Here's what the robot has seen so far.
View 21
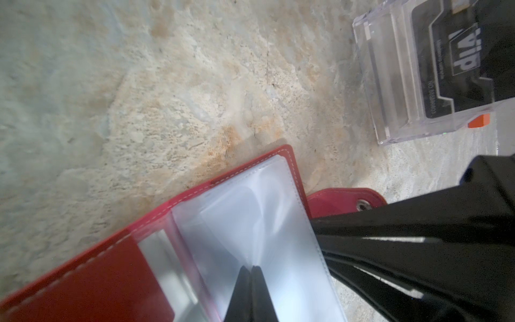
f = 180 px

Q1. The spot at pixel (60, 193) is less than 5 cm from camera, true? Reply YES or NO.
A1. NO

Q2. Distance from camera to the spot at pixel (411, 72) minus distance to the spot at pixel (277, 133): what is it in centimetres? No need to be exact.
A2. 4 cm

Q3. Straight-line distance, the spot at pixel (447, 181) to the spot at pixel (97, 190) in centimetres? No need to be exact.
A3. 41 cm

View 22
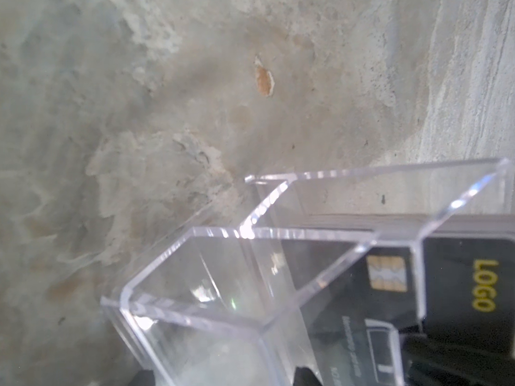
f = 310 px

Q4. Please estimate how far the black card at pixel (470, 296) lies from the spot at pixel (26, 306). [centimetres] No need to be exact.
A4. 11 cm

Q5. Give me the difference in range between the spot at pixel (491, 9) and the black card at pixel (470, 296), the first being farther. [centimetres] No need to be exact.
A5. 19 cm

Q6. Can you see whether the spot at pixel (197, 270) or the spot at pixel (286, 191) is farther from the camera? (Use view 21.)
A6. The spot at pixel (286, 191)

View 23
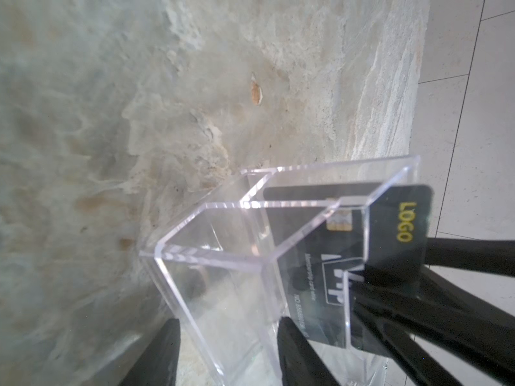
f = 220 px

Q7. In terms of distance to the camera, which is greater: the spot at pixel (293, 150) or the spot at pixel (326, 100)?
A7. The spot at pixel (326, 100)

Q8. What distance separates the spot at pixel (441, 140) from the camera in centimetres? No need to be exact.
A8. 46 cm

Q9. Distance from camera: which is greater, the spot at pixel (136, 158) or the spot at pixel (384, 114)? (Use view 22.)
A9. The spot at pixel (384, 114)

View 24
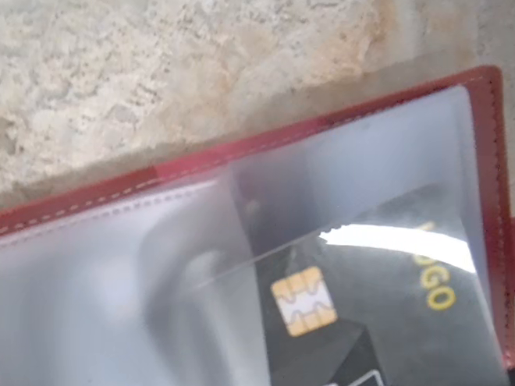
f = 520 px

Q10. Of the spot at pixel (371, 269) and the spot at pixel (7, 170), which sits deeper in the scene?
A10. The spot at pixel (371, 269)

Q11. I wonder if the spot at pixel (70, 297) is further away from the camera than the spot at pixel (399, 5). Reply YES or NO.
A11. NO

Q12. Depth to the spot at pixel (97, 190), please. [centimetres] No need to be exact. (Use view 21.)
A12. 7 cm

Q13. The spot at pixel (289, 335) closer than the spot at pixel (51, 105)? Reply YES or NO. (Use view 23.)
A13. NO

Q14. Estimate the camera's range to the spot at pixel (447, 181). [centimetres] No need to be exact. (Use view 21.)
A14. 27 cm

